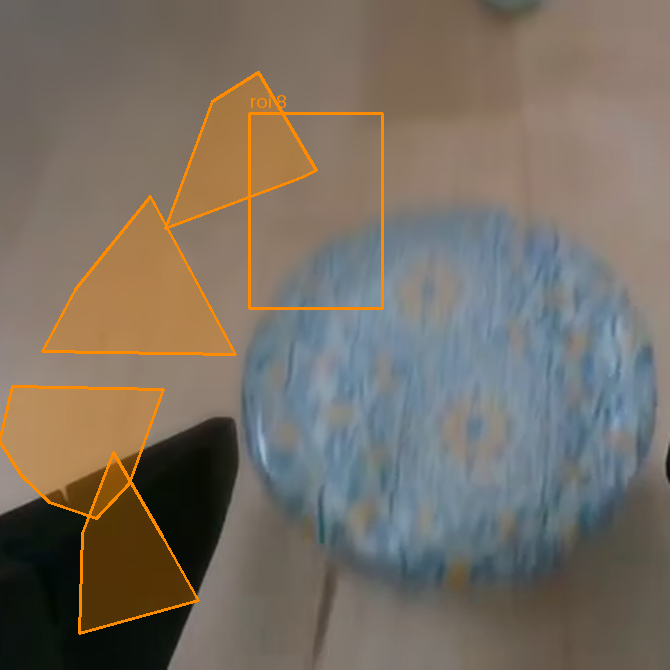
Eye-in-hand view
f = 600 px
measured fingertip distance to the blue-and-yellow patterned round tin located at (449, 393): 2.1 centimeters
